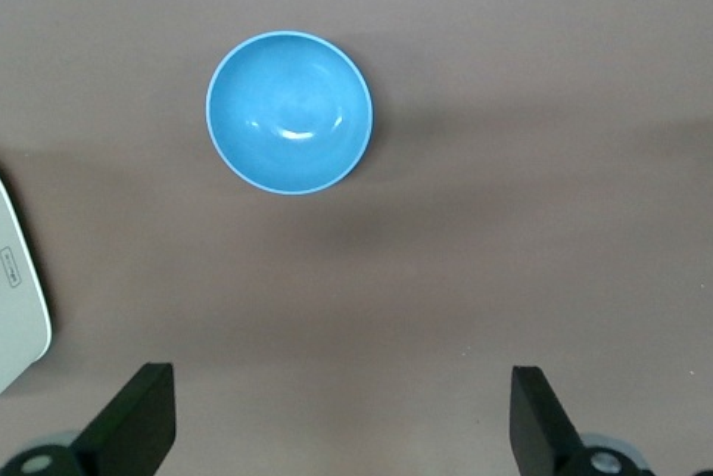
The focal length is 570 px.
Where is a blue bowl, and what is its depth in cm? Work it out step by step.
Location: (290, 111)
Edges: (206, 112), (371, 112)
Size in the image = 371 - 206 = 165 px
True size ≈ 13.4 cm
Depth = focal length * true size / size in the image = 570 * 13.4 / 165 = 46.3 cm
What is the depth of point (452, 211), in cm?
53.5
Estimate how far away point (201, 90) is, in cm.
50.9
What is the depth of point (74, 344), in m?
0.58
